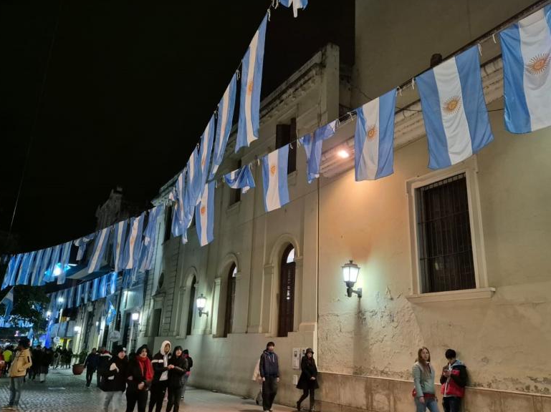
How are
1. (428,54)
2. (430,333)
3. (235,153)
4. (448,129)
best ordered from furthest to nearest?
(235,153), (428,54), (430,333), (448,129)

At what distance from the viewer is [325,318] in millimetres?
12763

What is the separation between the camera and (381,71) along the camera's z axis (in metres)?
15.0

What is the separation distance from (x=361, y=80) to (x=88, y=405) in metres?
13.4

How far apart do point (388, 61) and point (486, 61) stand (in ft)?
15.2

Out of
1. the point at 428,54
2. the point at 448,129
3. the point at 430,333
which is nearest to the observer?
the point at 448,129

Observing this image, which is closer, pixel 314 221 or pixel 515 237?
pixel 515 237

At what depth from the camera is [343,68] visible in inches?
644

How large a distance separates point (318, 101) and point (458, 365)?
966cm

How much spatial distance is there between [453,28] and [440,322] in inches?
316

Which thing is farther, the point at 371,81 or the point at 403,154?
the point at 371,81

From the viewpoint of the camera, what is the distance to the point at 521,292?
8179 mm

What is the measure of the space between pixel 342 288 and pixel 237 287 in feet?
20.9

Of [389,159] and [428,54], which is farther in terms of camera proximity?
[428,54]

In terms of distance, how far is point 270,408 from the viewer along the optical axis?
12255mm

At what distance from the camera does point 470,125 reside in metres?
7.58

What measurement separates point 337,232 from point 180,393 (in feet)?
19.3

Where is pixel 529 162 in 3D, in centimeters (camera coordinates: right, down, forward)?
(482, -83, 853)

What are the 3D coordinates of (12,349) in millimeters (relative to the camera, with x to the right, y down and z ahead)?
(-10192, 5565, 18280)

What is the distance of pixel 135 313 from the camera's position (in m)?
28.1

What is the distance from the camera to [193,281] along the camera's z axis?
22.2 metres

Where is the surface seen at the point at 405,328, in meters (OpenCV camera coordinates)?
(2.94, 2.77, 10.29)

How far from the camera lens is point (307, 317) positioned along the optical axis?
528 inches
